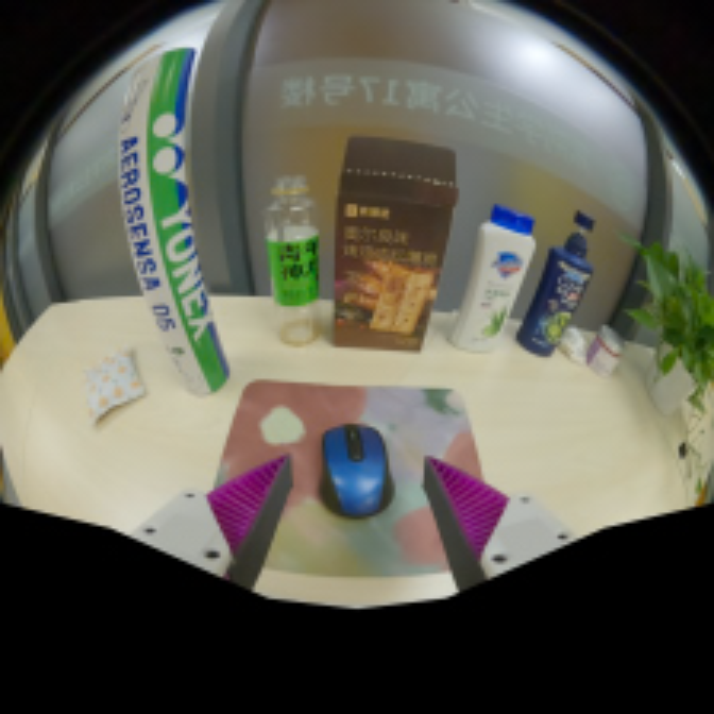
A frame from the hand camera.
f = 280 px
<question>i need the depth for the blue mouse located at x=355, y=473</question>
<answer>20 cm.</answer>
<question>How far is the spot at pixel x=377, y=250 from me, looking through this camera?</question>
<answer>28 cm.</answer>
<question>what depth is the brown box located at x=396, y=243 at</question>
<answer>27 cm.</answer>
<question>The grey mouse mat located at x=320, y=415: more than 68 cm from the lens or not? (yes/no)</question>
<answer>No.</answer>
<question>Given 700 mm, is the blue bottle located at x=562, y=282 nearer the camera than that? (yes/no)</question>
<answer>Yes.</answer>
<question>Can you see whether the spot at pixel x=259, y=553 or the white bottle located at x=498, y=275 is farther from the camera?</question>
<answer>The white bottle located at x=498, y=275.</answer>
